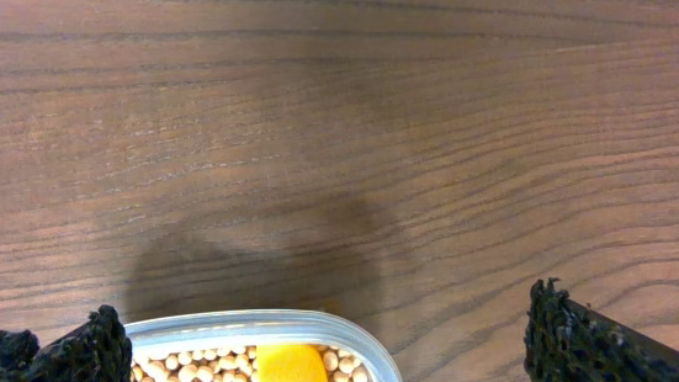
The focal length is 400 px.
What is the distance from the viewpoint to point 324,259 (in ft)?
0.77

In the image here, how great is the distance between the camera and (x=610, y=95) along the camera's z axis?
259mm

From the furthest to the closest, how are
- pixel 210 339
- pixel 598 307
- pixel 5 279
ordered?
pixel 598 307, pixel 5 279, pixel 210 339

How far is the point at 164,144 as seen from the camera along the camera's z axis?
0.23 meters

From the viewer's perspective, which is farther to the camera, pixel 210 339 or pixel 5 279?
pixel 5 279

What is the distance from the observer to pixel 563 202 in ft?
0.83

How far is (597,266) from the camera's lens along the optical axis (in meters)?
0.26

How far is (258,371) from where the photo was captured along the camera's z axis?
179mm

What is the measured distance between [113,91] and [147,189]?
5.9cm

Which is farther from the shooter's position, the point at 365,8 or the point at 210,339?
the point at 365,8

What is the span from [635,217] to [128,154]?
1.019ft

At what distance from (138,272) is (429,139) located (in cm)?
18.7

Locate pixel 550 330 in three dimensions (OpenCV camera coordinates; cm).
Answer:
(4.4, 2.9, 8.5)

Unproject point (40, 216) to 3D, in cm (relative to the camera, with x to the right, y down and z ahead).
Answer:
(-17.0, 1.4, 21.6)

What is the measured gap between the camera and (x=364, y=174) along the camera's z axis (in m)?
0.24

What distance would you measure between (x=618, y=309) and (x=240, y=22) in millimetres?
290

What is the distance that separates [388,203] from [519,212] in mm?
81

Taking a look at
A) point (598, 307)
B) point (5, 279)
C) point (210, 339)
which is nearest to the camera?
point (210, 339)

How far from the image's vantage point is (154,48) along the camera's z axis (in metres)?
0.23

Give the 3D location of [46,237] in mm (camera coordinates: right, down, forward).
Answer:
(-167, 26, 216)

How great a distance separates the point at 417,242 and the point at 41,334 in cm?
22.3

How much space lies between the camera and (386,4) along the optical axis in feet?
0.80
